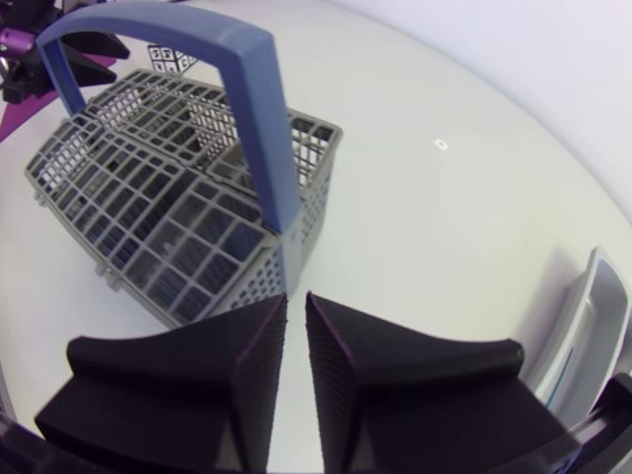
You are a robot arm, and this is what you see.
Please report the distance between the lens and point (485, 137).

Its depth is about 0.368 m.

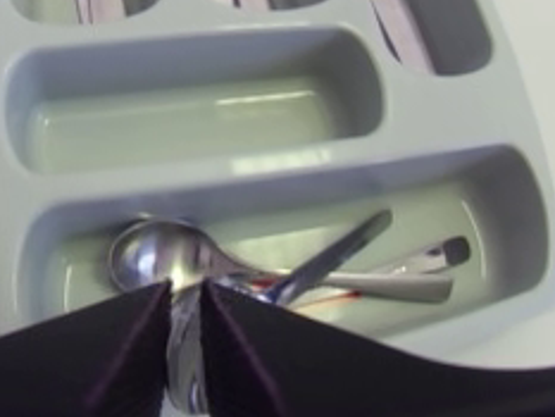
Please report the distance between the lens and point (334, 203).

Its depth is about 0.199 m.

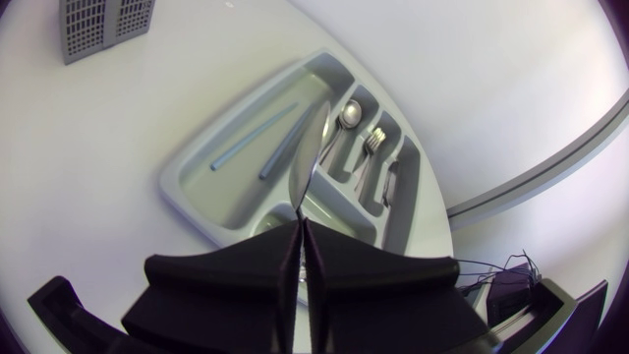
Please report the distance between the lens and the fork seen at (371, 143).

Its depth is about 0.392 m.

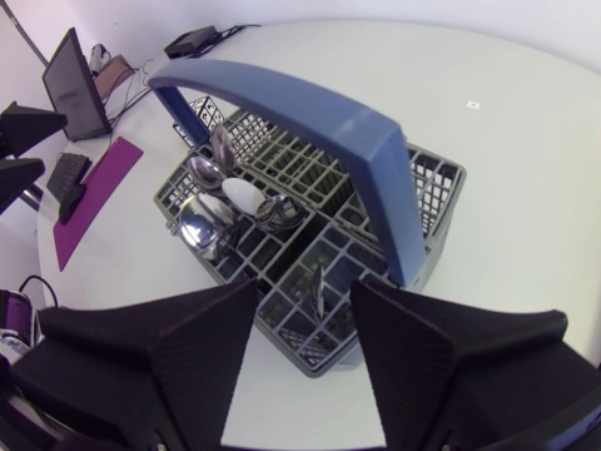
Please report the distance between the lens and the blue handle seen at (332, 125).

Its depth is about 0.073 m.

